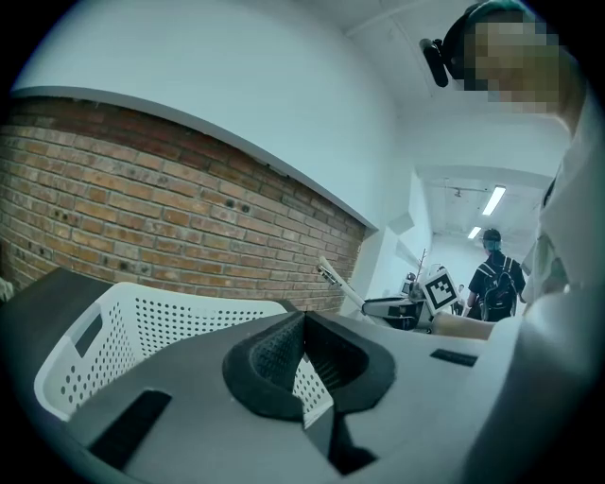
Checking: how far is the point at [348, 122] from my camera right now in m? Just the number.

0.731

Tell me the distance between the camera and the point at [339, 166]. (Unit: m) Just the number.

0.747

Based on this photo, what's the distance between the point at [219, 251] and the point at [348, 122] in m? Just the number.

1.052

